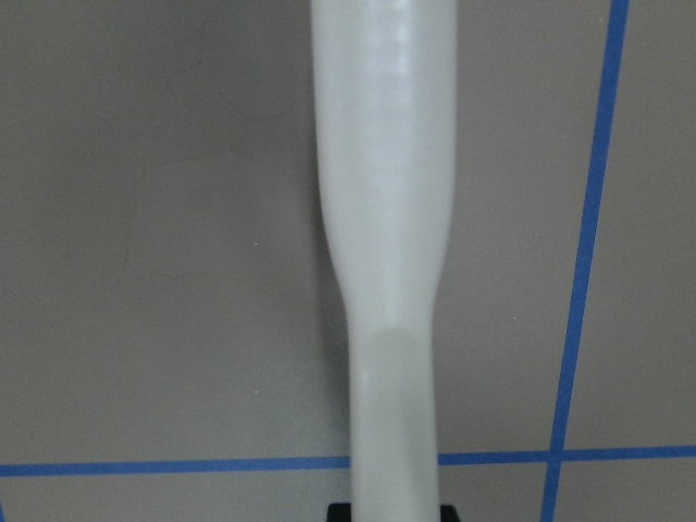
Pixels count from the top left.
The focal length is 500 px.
For this image, determine the depth of point x=260, y=34. (in inches) A rough figure will do. Digits only.
11
Estimate the camera's range to point x=95, y=260. (in inches) A rough figure will do. Digits only.
12
What's the depth of point x=486, y=252 in this frame? (in inches) A rough figure will do. Digits only.
12
Quick one: depth of point x=410, y=424? (in inches) A rough figure will do. Digits only.
5
Is point x=250, y=257 less than 4.8in from the camera?
No.
At what distance from the camera does point x=119, y=371 appear? (in inches) A rough figure will do. Digits only.
13
